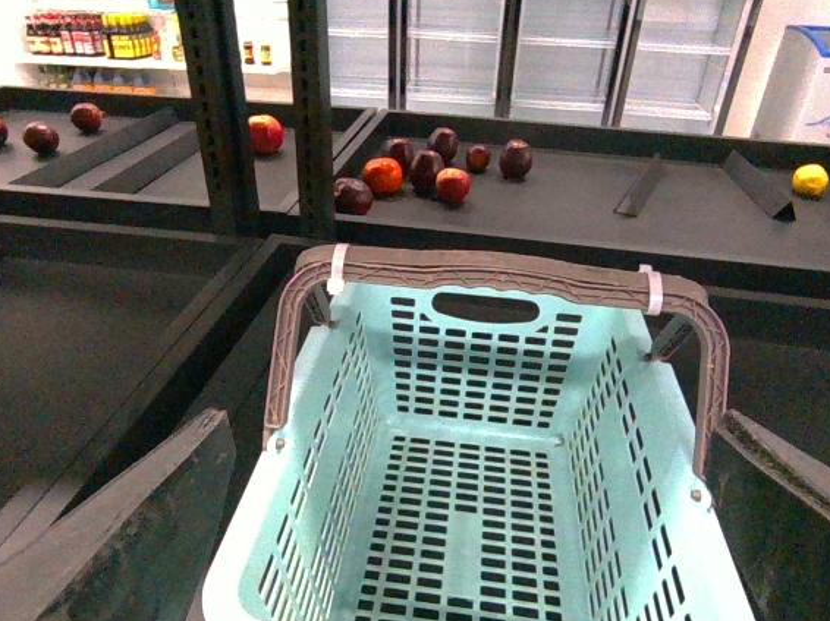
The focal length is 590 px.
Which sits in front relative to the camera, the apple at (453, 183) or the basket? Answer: The basket.
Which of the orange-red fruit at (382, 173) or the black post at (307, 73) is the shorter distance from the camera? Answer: The black post.
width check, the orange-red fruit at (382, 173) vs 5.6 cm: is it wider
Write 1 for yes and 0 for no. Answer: 1
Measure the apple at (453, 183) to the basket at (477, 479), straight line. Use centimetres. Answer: Approx. 79.1 cm.
